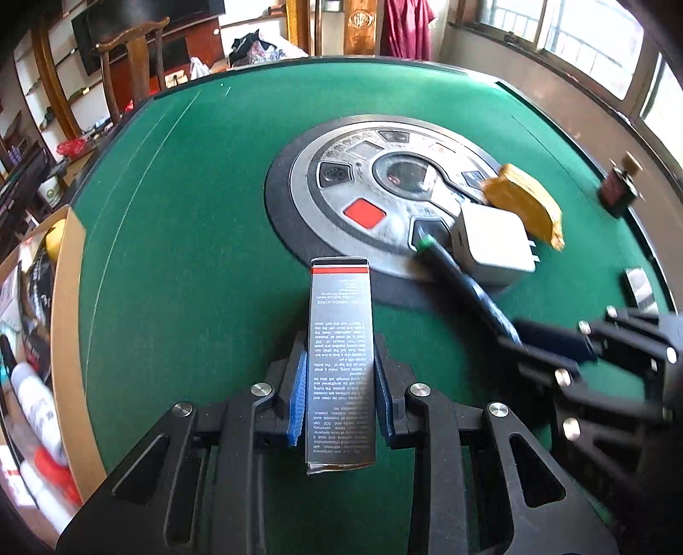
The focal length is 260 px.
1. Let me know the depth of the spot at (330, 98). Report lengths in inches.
About 11.1 inches.
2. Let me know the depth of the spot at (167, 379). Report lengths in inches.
About 4.7 inches.
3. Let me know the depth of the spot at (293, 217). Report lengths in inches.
About 6.9 inches.
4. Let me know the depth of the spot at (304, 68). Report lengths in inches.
About 14.5 inches.
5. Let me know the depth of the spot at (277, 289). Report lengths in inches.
About 5.9 inches.
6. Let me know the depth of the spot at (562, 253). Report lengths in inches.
About 6.6 inches.
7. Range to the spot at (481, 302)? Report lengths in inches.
Around 5.1 inches.
